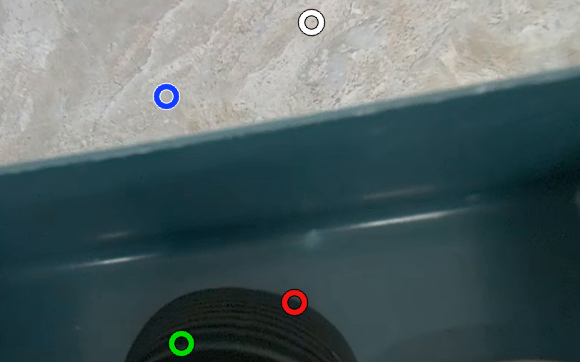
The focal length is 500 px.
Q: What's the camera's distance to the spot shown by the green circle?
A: Approximately 100 millimeters
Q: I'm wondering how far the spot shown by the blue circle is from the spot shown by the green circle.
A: Approximately 233 millimeters
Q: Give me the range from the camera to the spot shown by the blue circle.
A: Approximately 313 millimeters
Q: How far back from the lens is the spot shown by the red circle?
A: Approximately 117 millimeters
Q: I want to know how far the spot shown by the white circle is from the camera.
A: Approximately 317 millimeters
